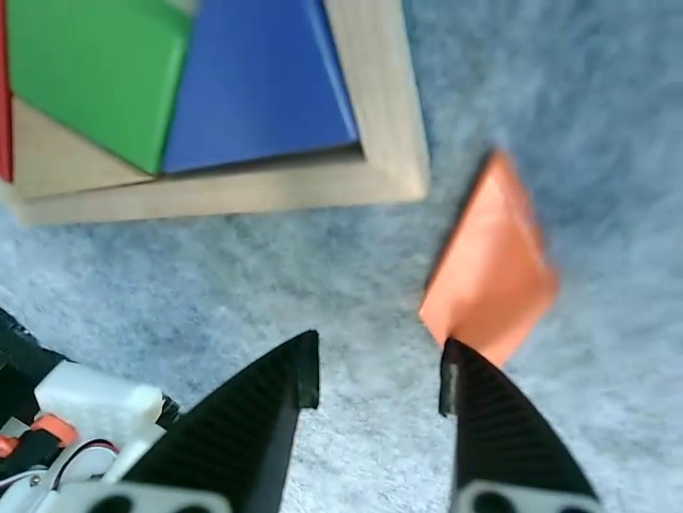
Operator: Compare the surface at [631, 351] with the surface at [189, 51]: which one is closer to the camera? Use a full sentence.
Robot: Of the surface at [631, 351] and the surface at [189, 51], the camera is closer to the surface at [189, 51].
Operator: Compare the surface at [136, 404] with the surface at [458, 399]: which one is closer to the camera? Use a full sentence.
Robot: Of the surface at [136, 404] and the surface at [458, 399], the camera is closer to the surface at [458, 399].
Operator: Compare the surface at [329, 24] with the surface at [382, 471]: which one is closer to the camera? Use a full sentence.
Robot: Of the surface at [329, 24] and the surface at [382, 471], the camera is closer to the surface at [329, 24].
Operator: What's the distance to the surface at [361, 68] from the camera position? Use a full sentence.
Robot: By my estimate, the surface at [361, 68] is 8 centimetres from the camera.
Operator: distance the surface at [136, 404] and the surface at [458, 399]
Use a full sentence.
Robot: Measured in 3D, the distance from the surface at [136, 404] to the surface at [458, 399] is 14 centimetres.
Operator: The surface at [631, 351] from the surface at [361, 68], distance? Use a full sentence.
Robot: Measured point to point, the surface at [631, 351] and the surface at [361, 68] are 9 centimetres apart.
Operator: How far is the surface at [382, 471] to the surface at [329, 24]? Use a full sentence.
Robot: In the real scene, the surface at [382, 471] and the surface at [329, 24] are separated by 17 centimetres, point to point.
